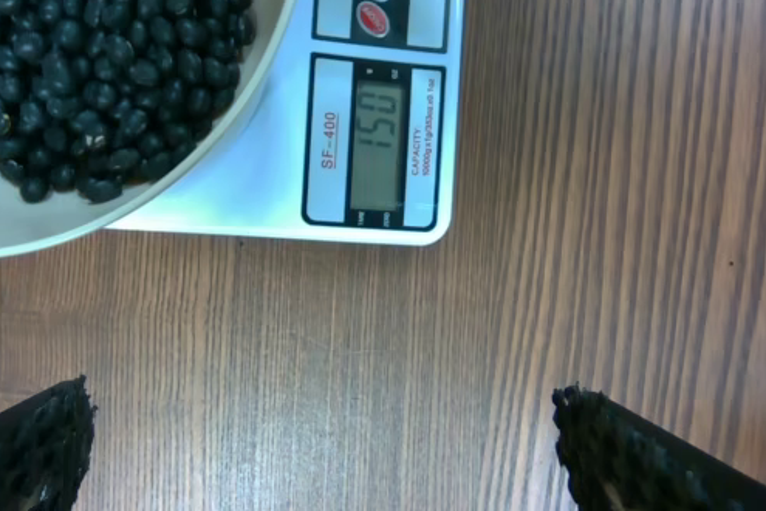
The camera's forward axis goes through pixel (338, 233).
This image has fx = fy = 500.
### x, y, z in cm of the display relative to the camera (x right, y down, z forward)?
[1.6, -1.8, 20.2]

